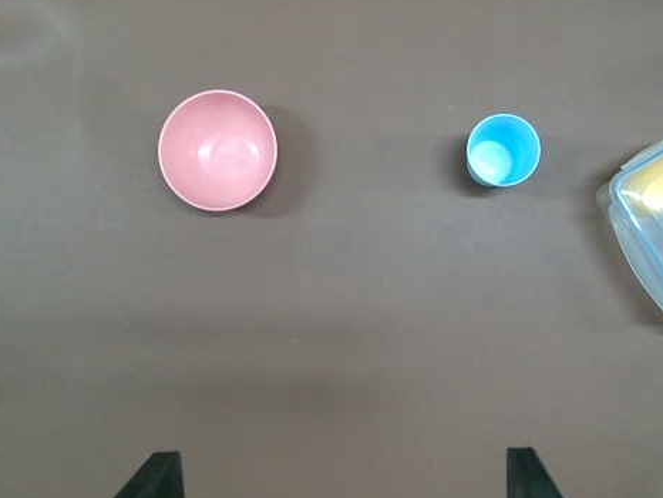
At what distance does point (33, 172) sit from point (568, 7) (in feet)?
2.21

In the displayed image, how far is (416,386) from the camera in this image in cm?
64.5

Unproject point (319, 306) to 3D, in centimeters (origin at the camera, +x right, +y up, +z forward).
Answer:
(-1.3, -6.9, 65.9)

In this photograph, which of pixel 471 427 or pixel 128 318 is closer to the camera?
pixel 471 427

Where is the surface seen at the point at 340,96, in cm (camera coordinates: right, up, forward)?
(1.2, 18.2, 66.0)

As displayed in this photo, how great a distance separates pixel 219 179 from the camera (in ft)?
2.16

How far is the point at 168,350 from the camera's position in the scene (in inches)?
26.80

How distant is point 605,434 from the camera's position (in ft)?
2.03

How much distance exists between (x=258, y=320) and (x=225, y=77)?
0.29 m

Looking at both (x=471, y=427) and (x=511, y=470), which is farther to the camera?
(x=471, y=427)

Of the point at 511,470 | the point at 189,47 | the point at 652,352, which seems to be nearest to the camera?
the point at 511,470

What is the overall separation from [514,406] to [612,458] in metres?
0.13

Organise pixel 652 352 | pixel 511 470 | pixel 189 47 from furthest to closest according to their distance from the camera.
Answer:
pixel 189 47
pixel 652 352
pixel 511 470

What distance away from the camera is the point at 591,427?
620mm

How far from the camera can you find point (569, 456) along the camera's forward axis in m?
0.62

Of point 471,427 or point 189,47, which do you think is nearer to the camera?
point 471,427

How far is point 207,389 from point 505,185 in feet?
1.38

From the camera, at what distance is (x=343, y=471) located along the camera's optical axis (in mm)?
654

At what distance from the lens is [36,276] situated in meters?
0.70

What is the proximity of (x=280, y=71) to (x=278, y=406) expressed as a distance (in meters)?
0.40

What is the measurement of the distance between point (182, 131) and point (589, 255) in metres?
0.49

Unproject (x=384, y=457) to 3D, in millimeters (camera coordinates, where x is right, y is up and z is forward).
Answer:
(64, -248, 648)

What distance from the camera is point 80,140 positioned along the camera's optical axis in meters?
0.70
